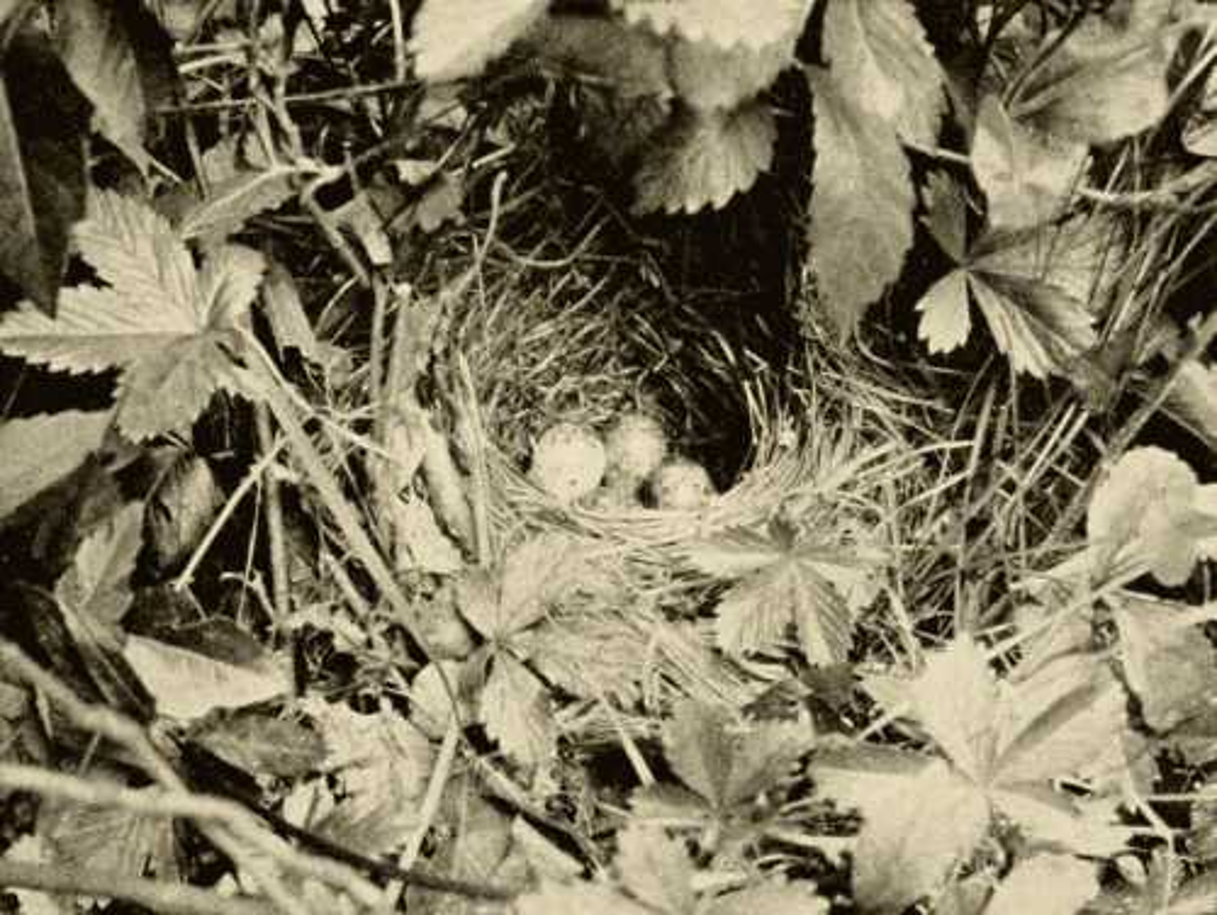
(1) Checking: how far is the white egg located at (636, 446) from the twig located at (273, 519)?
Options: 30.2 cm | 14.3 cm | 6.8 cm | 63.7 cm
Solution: 14.3 cm
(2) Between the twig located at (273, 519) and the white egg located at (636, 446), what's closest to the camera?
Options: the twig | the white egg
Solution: the twig
